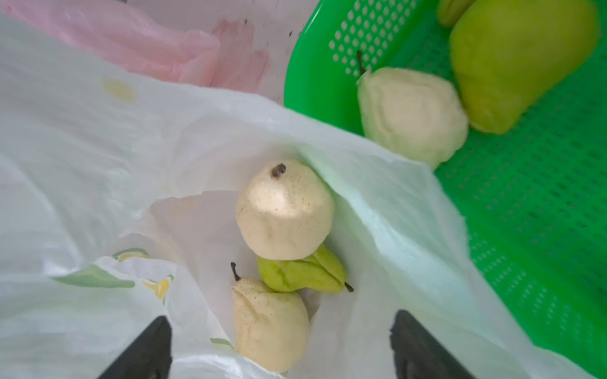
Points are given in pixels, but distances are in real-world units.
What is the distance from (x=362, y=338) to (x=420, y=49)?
0.253m

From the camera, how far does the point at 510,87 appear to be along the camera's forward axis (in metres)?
0.186

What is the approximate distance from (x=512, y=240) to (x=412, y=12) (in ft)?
0.625

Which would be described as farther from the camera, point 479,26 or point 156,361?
point 479,26

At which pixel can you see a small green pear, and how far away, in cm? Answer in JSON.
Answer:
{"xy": [301, 274], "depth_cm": 25.2}

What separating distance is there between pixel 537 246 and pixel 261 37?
0.319 meters

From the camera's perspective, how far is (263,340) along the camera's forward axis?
245 mm

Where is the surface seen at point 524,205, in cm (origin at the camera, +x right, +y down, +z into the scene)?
(16.6, 1.0, 22.8)

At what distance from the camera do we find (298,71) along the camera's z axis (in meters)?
0.198

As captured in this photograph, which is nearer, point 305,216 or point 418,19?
point 305,216

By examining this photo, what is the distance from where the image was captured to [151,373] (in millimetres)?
80

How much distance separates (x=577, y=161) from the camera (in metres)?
0.215

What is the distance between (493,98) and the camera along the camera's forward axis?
0.195 metres

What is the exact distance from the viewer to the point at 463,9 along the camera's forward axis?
21.1 centimetres

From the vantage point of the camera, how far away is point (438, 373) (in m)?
0.075

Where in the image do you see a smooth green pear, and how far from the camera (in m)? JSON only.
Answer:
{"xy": [519, 54], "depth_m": 0.172}

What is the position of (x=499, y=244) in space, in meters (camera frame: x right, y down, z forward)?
(0.150, 0.039, 0.231)

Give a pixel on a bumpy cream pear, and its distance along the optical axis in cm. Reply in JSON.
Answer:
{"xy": [412, 114], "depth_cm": 19.2}

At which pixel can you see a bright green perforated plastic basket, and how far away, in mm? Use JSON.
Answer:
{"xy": [570, 230], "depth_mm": 219}

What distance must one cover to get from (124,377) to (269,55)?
31.0cm

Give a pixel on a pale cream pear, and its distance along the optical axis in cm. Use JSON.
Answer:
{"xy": [285, 207], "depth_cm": 19.2}

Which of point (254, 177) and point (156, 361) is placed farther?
point (254, 177)
